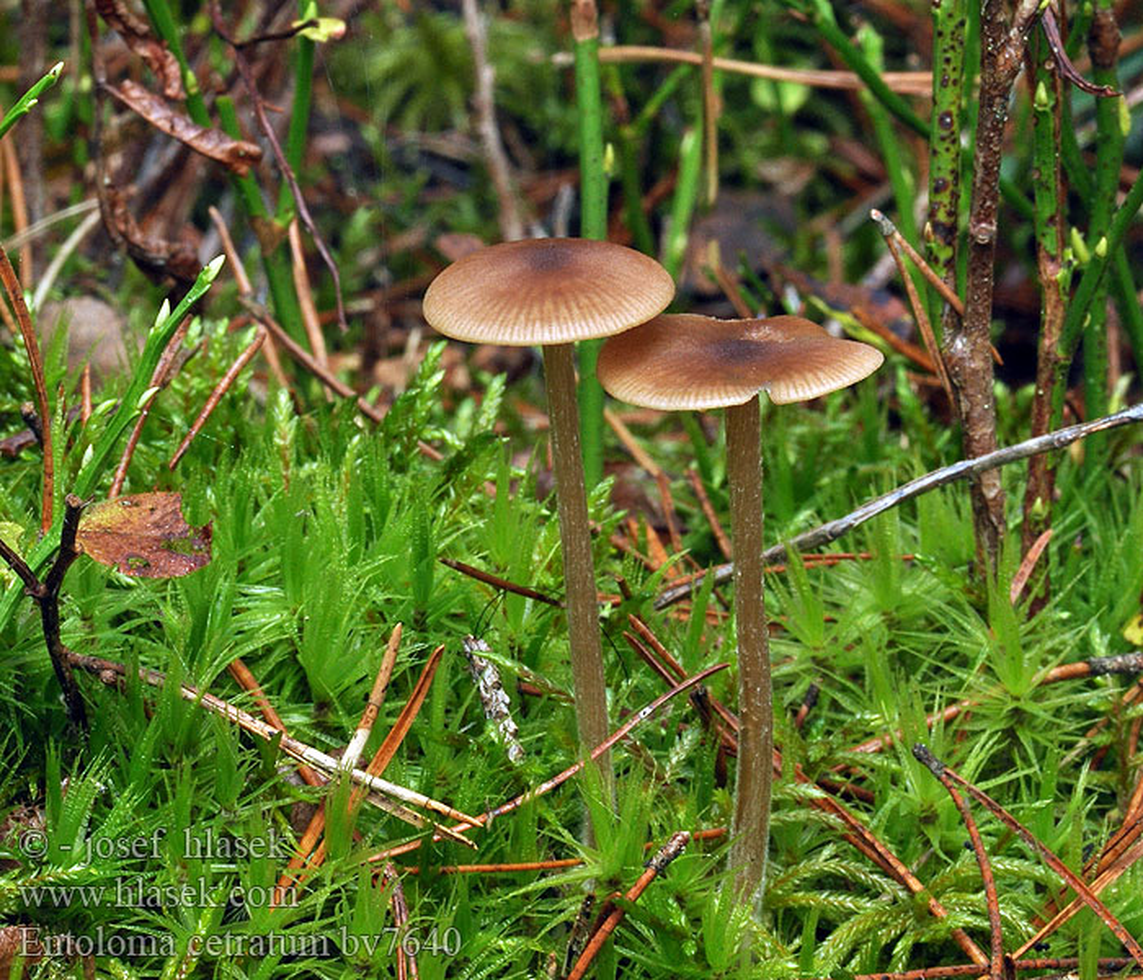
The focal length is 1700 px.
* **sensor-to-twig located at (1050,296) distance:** 8.5 in
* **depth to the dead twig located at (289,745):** 7.3 in
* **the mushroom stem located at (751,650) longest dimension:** 2.1 in
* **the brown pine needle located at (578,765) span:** 1.8 in
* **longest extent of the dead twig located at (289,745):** 1.9 in
